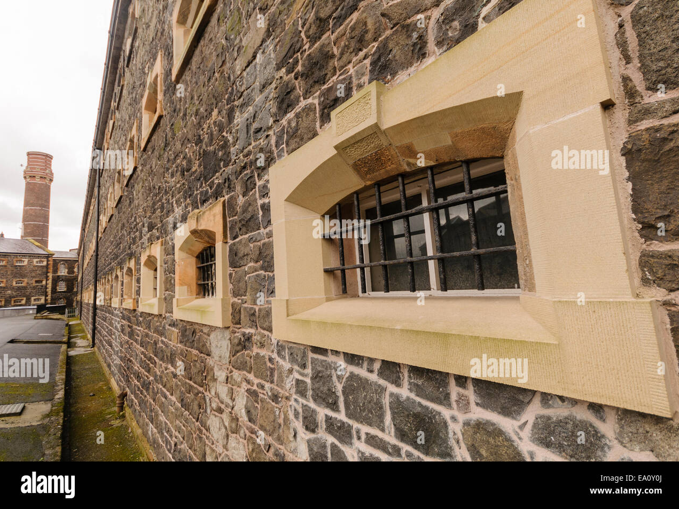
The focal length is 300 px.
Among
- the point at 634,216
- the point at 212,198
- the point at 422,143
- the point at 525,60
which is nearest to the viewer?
the point at 634,216

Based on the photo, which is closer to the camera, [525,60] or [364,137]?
[525,60]

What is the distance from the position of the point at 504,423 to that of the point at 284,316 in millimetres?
1507

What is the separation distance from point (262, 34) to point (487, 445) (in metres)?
3.36

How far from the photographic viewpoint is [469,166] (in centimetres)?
174

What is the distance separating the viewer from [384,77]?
1.66m

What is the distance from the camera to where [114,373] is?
9144 millimetres

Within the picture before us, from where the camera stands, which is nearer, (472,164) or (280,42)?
(472,164)

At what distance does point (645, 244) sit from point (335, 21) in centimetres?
204

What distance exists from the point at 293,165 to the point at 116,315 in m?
10.1

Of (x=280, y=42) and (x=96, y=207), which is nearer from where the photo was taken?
(x=280, y=42)

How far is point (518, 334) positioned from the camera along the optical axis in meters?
1.12

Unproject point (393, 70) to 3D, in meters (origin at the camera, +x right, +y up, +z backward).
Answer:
(0.29, 0.99, -1.62)

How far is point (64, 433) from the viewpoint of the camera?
5.47 m

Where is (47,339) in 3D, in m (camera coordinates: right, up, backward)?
(-12.45, -3.64, -13.04)

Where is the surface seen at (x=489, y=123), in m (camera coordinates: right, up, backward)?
(0.64, 0.56, -1.30)

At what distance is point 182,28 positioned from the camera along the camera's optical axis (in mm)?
4745

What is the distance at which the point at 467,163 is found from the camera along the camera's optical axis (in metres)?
1.52

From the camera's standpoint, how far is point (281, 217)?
235 cm

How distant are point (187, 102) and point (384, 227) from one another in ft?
12.3

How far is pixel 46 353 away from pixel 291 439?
1284cm

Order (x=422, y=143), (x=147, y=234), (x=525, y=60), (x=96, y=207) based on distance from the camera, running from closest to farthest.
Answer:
1. (x=525, y=60)
2. (x=422, y=143)
3. (x=147, y=234)
4. (x=96, y=207)

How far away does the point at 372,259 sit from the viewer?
2.32 meters
